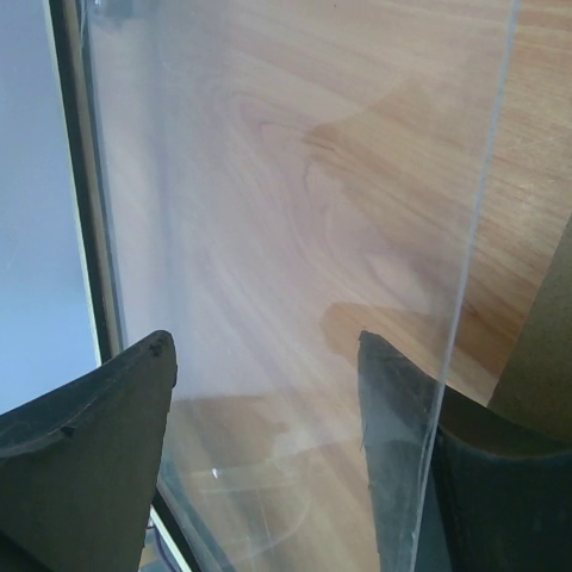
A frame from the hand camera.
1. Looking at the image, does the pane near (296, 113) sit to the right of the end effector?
Yes.
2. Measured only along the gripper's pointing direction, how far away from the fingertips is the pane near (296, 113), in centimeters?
Approximately 8.9cm.
